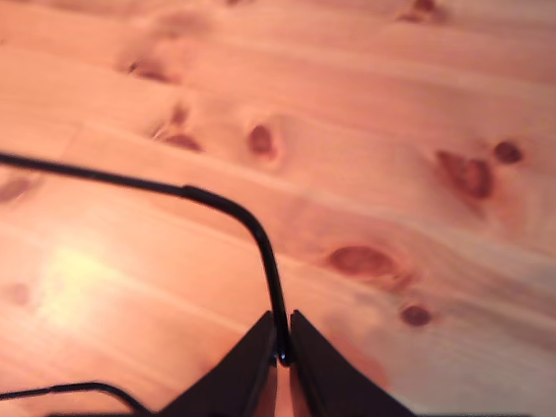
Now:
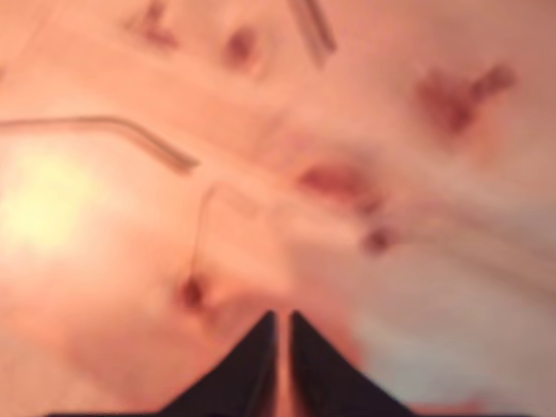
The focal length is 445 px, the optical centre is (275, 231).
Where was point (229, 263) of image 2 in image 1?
hidden
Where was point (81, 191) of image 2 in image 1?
[121, 283]
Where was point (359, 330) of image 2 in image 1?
hidden
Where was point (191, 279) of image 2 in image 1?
hidden
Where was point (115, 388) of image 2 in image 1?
out of view
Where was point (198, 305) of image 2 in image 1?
hidden
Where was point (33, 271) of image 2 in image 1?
[79, 368]
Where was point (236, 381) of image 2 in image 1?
on the gripper
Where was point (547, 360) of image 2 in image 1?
out of view
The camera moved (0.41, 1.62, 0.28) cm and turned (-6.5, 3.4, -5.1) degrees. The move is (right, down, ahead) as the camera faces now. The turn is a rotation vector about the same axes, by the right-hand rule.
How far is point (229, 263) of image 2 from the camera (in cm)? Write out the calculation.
Match in image 1: hidden, so can't triangulate
Estimated depth ≈ 25.0 cm
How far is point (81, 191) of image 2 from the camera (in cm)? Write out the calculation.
Match in image 1: (121, 283)
Lens distortion: small
With the camera's turn undone = (121, 283) rotated by (6.5, -3.4, 5.1) degrees = (90, 218)
Disparity in y = 218 − 191 = 27 px
Pixels from centre = 218 − 231 = -13 px
Depth = (focal length × move down − pixels from centre × move ahead) ÷ disparity = (445 × 1.62 − (-13) × 0.28) ÷ 27 = (720.9 − (-3.64)) ÷ 27 = 724.54 ÷ 27 = 26.8 cm
